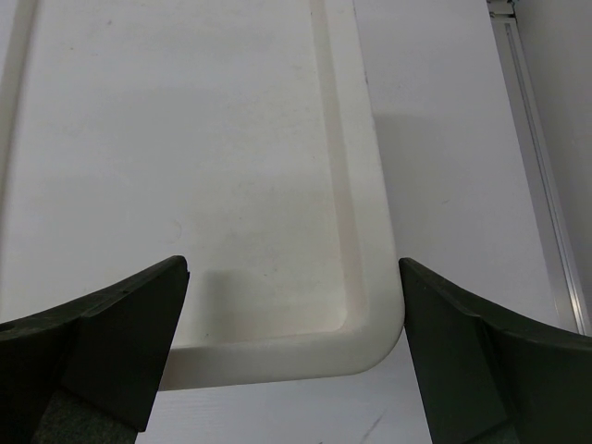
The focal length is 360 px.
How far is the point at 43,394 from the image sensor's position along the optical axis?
0.236ft

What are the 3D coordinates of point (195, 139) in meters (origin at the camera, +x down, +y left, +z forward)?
(-0.042, 0.057, 0.191)

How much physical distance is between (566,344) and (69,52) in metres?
0.256

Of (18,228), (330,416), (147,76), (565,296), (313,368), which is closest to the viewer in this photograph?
(313,368)

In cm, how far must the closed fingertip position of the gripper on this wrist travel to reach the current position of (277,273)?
2.3

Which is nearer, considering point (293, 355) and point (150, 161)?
point (293, 355)

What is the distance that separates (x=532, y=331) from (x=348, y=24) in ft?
0.515

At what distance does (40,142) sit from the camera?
18.5 centimetres

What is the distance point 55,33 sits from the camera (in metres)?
0.207

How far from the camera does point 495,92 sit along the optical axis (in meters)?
0.505

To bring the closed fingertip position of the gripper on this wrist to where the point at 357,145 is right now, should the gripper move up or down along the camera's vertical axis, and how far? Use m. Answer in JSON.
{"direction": "up", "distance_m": 0.051}

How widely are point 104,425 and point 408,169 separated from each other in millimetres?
429

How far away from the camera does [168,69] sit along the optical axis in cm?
20.3

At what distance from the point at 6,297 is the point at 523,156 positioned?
0.560 m

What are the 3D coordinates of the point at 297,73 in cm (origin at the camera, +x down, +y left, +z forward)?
(-8.3, 0.4, 20.5)

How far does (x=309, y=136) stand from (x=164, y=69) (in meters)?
0.091

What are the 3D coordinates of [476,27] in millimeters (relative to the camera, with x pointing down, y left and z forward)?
(-288, -258, 538)

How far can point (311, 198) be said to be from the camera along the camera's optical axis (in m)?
0.183

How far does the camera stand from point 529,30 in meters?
0.554

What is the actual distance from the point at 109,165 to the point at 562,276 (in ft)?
1.674

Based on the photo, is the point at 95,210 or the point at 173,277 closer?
the point at 173,277

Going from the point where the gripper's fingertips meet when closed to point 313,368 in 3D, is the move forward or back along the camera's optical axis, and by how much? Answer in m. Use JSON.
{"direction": "back", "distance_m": 0.019}

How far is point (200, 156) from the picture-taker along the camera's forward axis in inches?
7.39

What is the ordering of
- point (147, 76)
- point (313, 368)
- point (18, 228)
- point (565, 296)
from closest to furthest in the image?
point (313, 368) < point (18, 228) < point (147, 76) < point (565, 296)

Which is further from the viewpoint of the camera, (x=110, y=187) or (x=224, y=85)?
(x=224, y=85)

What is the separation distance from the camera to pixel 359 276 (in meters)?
0.143

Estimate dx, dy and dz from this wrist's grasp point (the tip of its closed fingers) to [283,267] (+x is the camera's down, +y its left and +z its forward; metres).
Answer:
(0.004, 0.004, 0.022)
